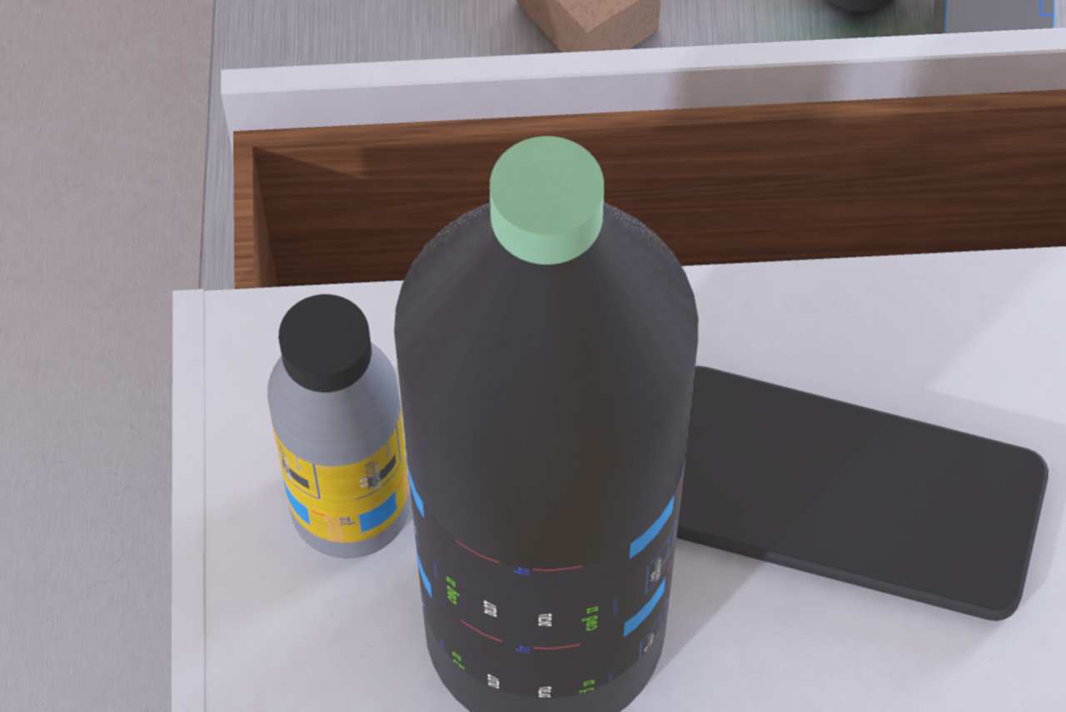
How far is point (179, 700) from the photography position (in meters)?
0.974

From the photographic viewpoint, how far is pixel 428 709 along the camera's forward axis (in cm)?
97.2

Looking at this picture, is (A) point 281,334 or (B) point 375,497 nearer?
(A) point 281,334

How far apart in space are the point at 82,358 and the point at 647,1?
3.036 ft

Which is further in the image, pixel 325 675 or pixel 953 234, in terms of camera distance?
pixel 953 234

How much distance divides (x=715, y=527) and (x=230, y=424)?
0.616ft

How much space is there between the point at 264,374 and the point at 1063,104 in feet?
1.183

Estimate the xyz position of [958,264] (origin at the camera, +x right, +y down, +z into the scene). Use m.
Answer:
(0.166, -0.036, 1.055)

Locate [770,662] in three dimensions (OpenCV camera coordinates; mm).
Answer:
(86, 111, 980)

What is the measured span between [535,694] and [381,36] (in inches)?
34.03

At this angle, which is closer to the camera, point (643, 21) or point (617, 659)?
point (617, 659)

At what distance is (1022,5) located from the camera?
1646 mm

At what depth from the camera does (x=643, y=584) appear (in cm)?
87.6

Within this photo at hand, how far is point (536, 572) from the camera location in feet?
2.729

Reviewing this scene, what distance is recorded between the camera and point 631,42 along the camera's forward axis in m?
1.716

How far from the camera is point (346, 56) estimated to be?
1719 mm

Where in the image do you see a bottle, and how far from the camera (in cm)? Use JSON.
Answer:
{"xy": [338, 429], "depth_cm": 90.9}

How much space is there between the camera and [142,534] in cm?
236.8
